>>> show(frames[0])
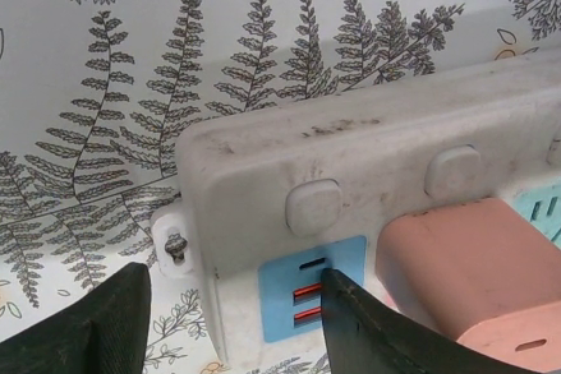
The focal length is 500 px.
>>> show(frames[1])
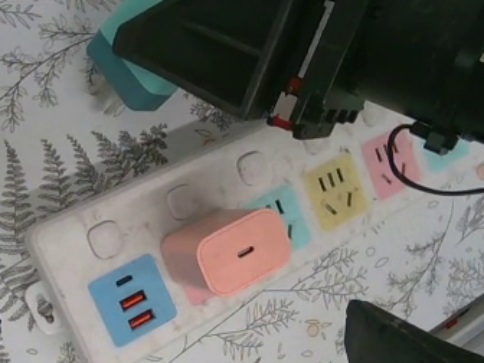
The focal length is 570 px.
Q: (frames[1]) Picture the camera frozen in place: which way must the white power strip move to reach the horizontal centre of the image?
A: right
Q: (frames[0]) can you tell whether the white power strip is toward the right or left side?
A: right
